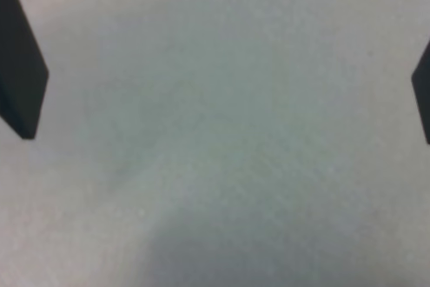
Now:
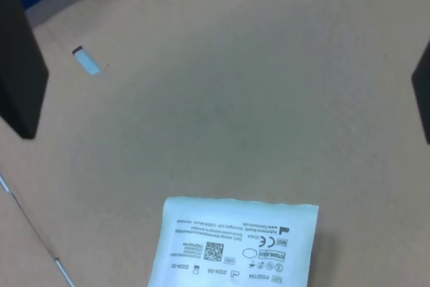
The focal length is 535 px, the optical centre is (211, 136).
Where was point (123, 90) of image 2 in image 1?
out of view
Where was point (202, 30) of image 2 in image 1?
[92, 17]
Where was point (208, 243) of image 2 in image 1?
out of view
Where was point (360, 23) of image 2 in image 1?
[338, 5]
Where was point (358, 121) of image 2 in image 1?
[354, 151]
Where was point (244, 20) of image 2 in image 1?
[160, 3]
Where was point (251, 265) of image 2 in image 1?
out of view
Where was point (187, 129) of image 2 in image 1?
[52, 172]
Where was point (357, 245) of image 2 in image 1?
out of view
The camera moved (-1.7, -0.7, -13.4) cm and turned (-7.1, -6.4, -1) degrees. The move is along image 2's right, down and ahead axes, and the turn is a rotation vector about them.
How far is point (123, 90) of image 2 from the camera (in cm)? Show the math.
Match in image 1: out of view, so can't triangulate
Depth by eye ≈ 32.8 cm
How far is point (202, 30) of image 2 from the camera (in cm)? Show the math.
Match in image 1: (92, 17)
Lens distortion: small
With the camera's turn undone = (92, 17) rotated by (7.1, 6.4, 1) degrees = (153, -54)
Disparity in y = -54 - 30 = -84 px
Pixels from centre = -54 - 136 = -190 px
Depth = (focal length · move down - pixels from centre · move ahead) / disparity = (535 · (-0.7) - (-190) · (-13.4)) / (-84) = (-374.5 - 2546) / (-84) = -2920.5 / (-84) = 34.8 cm
